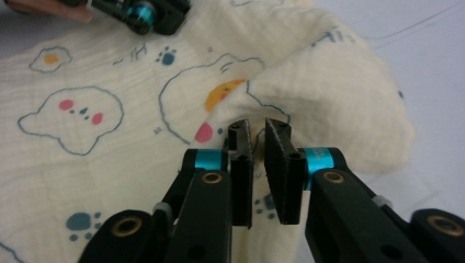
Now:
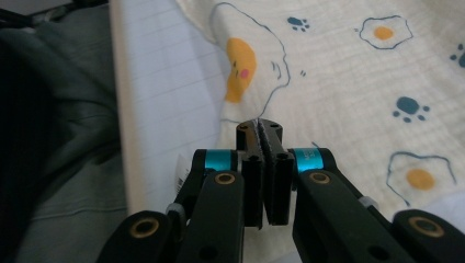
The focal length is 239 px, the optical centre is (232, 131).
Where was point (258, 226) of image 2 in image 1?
on the gripper
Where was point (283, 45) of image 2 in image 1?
hidden
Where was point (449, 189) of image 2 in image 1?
out of view
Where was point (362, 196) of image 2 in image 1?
on the gripper
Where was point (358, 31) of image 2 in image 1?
hidden
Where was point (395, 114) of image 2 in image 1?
out of view
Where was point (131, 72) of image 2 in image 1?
out of view
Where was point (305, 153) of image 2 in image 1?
on the gripper
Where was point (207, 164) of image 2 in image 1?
on the gripper
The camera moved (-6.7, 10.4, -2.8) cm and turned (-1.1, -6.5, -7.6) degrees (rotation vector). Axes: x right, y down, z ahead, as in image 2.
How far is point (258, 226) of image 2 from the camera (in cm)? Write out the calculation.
Same point in image 1: it moves with the camera, so can't triangulate
Depth by eye ≈ 8.0 cm
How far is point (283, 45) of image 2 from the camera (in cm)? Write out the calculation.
Same point in image 1: hidden, so can't triangulate
Depth by eye ≈ 15.4 cm
